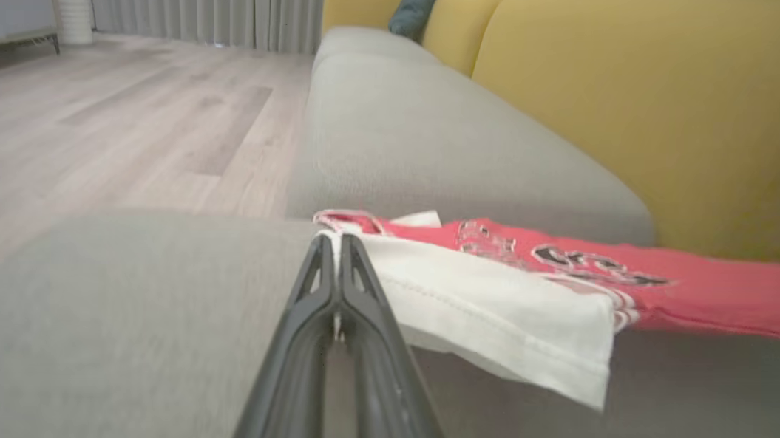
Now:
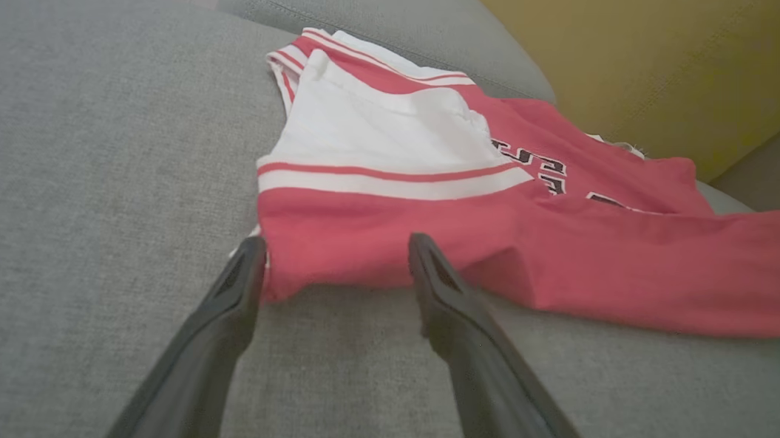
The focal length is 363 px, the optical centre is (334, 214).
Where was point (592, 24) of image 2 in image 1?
[662, 122]
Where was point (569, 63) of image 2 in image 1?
[649, 164]
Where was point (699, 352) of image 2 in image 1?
out of view
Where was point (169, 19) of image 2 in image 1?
[265, 267]
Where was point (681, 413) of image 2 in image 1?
out of view
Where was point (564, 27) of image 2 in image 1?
[631, 128]
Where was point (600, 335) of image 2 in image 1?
out of view
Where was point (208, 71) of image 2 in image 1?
hidden
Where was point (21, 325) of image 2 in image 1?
out of view
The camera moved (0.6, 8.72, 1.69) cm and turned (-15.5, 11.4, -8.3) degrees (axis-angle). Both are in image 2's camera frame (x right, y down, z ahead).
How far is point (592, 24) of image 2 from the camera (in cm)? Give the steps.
Match in image 1: (662, 122)
Lens distortion: too large to triangulate
Depth ≈ 61.1 cm
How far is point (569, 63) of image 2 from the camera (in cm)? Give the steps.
Match in image 1: (649, 164)
Lens distortion: too large to triangulate
Depth ≈ 64.2 cm
